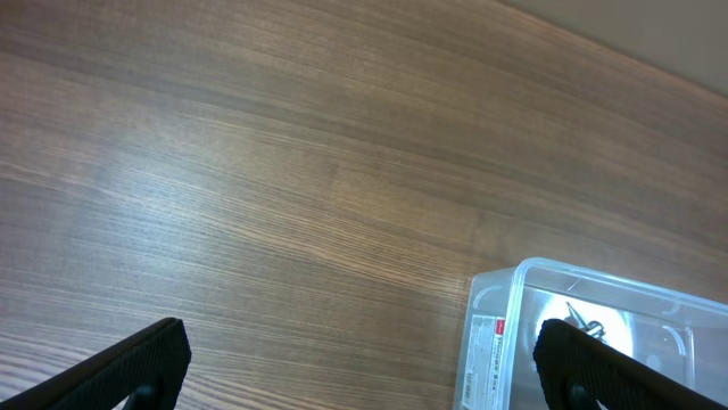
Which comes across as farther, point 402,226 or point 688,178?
point 688,178

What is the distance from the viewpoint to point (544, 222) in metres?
0.417

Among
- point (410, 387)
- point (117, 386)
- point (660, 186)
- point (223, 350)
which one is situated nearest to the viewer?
point (117, 386)

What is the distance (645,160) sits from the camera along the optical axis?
0.467 m

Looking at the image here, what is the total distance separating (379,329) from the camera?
0.354m

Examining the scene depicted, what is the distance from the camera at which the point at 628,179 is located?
455 mm

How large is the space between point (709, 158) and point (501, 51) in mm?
324

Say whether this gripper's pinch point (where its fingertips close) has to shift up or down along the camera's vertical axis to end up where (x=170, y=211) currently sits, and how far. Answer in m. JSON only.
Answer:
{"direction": "up", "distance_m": 0.029}

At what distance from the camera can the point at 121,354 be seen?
0.072 meters

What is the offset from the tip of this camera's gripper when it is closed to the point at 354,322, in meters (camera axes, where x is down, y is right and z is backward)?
(0.077, -0.009, -0.255)

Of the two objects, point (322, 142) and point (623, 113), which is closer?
point (322, 142)

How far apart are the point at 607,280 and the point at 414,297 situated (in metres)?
0.170

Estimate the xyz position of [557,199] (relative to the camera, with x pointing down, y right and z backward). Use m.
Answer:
(-0.008, 0.225, -0.427)

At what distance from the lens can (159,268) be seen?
12.75 inches

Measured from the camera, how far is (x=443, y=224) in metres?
0.390

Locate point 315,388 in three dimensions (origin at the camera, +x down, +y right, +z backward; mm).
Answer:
(164, -44, -331)

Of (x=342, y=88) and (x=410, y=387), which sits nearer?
(x=410, y=387)

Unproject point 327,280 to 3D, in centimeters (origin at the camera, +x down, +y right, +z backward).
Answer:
(7.1, -3.6, -35.2)

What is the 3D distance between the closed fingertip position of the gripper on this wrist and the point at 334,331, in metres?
0.264

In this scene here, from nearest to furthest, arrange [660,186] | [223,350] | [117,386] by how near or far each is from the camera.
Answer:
1. [117,386]
2. [223,350]
3. [660,186]

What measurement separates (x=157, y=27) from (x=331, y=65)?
177 mm

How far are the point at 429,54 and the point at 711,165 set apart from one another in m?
0.413

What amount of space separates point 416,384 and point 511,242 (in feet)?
0.587

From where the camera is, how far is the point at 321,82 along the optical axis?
0.393 m

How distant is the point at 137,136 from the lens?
343 mm

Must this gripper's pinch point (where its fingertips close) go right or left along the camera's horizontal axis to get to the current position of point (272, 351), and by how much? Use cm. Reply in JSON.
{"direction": "left", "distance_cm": 8.1}

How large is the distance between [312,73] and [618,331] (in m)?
0.442
